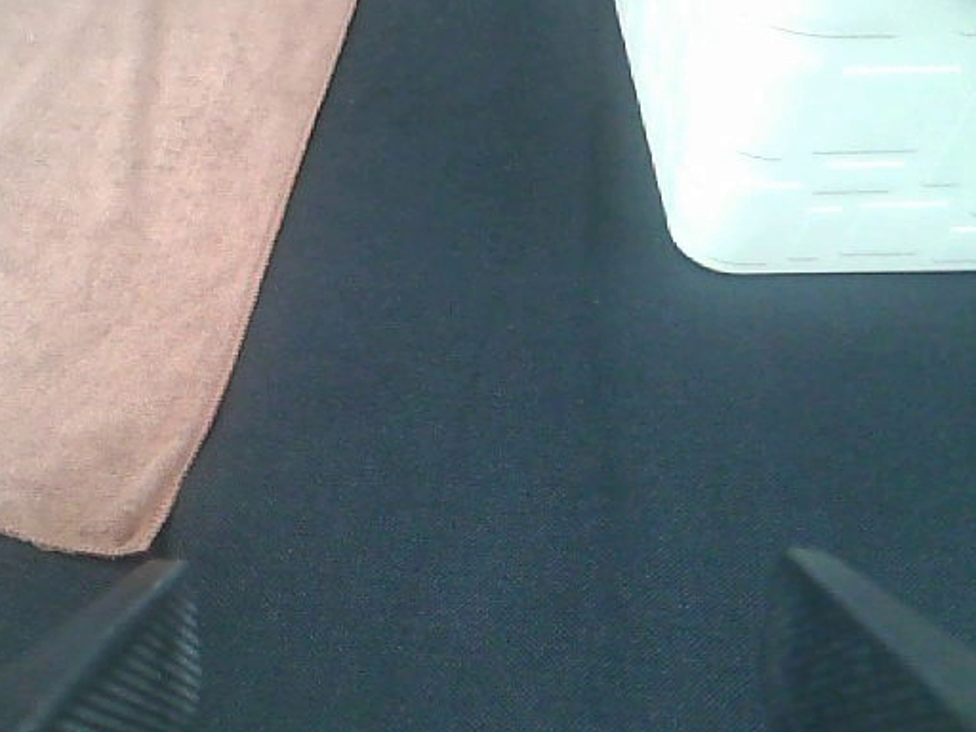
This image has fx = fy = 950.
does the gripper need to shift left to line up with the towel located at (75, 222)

yes

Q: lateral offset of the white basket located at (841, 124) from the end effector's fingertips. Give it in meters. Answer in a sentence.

The sideways correction needed to align the end effector with the white basket located at (841, 124) is 0.154 meters right.

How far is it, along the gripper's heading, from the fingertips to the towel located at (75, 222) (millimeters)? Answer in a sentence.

The gripper's remaining advance to be level with the towel located at (75, 222) is 375 millimeters.

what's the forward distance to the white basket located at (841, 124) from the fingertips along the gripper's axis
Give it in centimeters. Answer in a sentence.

Counting only the direction the gripper points, the white basket located at (841, 124) is ahead of the jaw tips by 29.6 centimeters.

